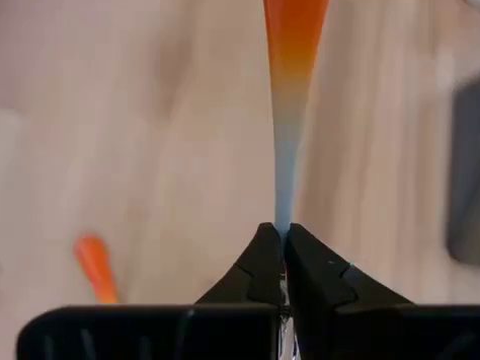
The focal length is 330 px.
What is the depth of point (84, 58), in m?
0.231
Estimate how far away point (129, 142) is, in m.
0.229
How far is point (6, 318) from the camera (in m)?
0.193
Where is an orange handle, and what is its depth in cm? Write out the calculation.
Location: (89, 248)
Edge pixels: (86, 276), (108, 265)
Apparent size = sqrt((108 - 86)^2 + (276 - 265)^2) = 25 px
Physical size ≈ 1.5 cm
Distance = focal length * physical size / apparent size = 330 * 1.5 / 25 = 19.8 cm
